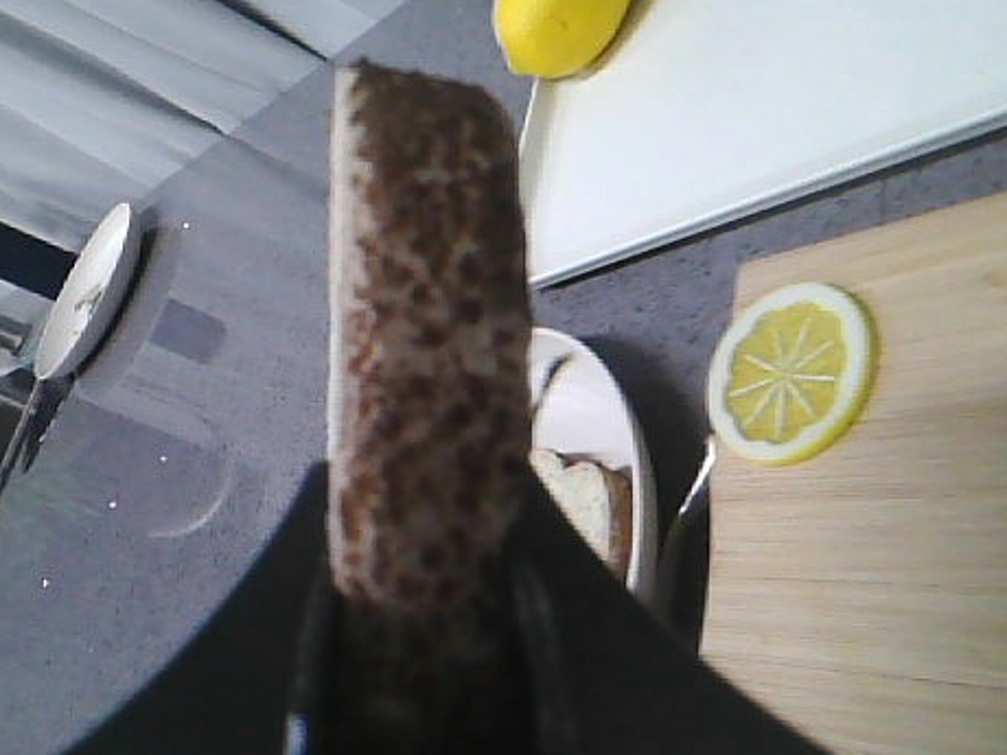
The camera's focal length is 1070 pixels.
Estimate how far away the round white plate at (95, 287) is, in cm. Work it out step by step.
Real span ≈ 19.9 cm
Edge pixels: (51, 376), (132, 214)
Span in the image = √((132 - 51)² + (376 - 214)²) = 181 px
Distance from the camera = focal length · real span / span in the image = 1070 · 19.9 / 181 = 117.6 cm
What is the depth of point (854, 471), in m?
0.303
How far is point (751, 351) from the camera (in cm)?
34.9
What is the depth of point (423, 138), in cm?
9.4
